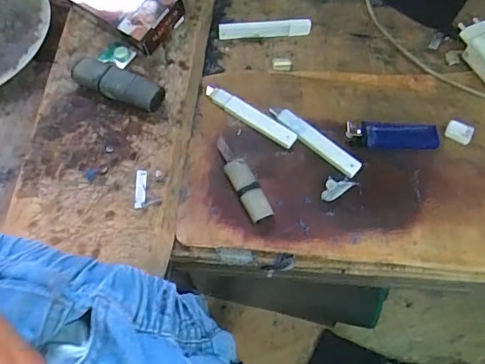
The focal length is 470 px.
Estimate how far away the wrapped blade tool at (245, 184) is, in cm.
38.7
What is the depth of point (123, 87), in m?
0.396
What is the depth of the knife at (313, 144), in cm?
41.0
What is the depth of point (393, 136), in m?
0.410
